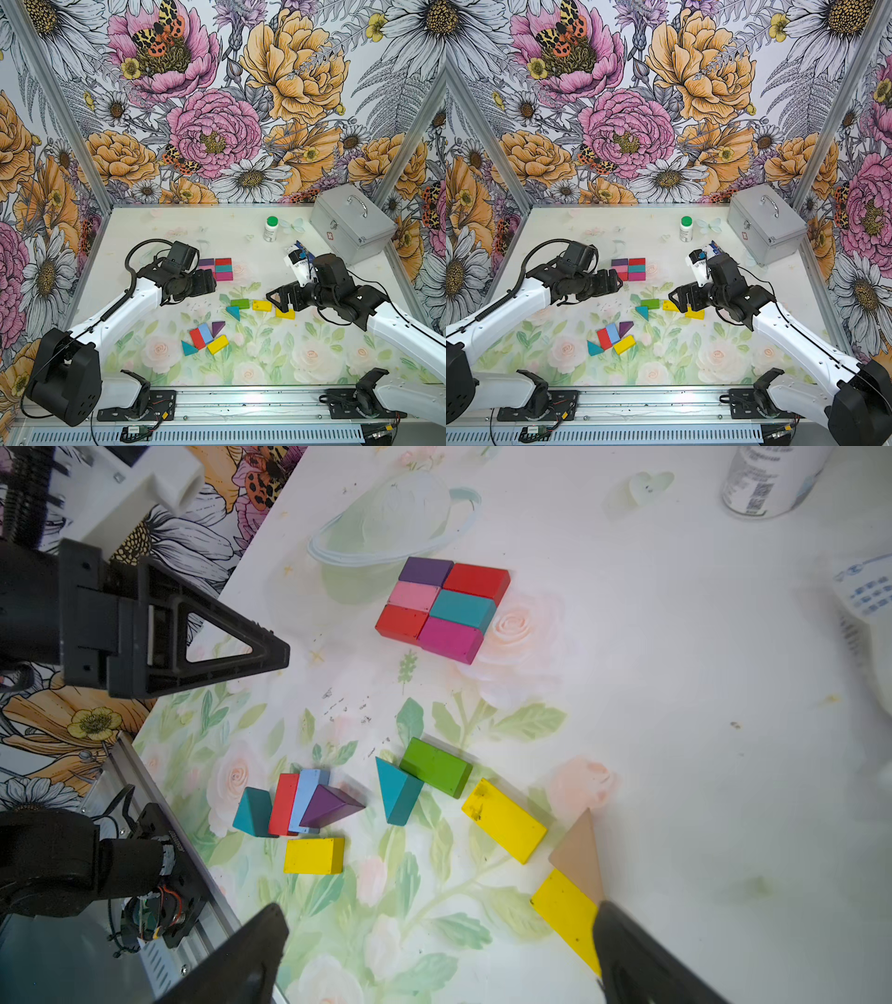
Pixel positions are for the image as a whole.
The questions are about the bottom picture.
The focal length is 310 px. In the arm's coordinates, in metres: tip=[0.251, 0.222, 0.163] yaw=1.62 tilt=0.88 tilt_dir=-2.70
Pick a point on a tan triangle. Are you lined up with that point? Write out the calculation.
Tan triangle: at (580, 861)
Where the gripper would land if it went straight down: (528, 879)
Gap right in the image ~ 0.037 m
Gap up in the image ~ 0.012 m
Image right, in the arm's axes = (cos(yaw), sin(yaw)) = (cos(1.62), sin(1.62)) = (-0.049, 0.999)
Image up, in the arm's axes = (-sin(yaw), cos(yaw)) = (-0.999, -0.049)
Move = gap right * image right + gap up * image up = 0.037 * (-0.049, 0.999) + 0.012 * (-0.999, -0.049) = (-0.014, 0.036) m
Target = tip + move = (0.251, 0.222) + (-0.014, 0.036) = (0.237, 0.258) m
Distance to move = sqrt((-0.014)**2 + 0.036**2) = 0.039 m
Lined up (within 0.02 m)? 0.039 >= 0.02, so no
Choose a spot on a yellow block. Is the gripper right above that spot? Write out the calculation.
Yellow block: at (563, 912)
Where the gripper would land if it went straight down: (528, 879)
Gap right in the image ~ 0.022 m
Gap up in the image ~ -0.017 m
Image right, in the arm's axes = (cos(yaw), sin(yaw)) = (cos(1.62), sin(1.62)) = (-0.049, 0.999)
Image up, in the arm's axes = (-sin(yaw), cos(yaw)) = (-0.999, -0.049)
Move = gap right * image right + gap up * image up = 0.022 * (-0.049, 0.999) + (-0.017) * (-0.999, -0.049) = (0.016, 0.023) m
Target = tip + move = (0.251, 0.222) + (0.016, 0.023) = (0.267, 0.245) m
Distance to move = sqrt(0.016**2 + 0.023**2) = 0.028 m
Lined up (within 0.02 m)? 0.028 >= 0.02, so no
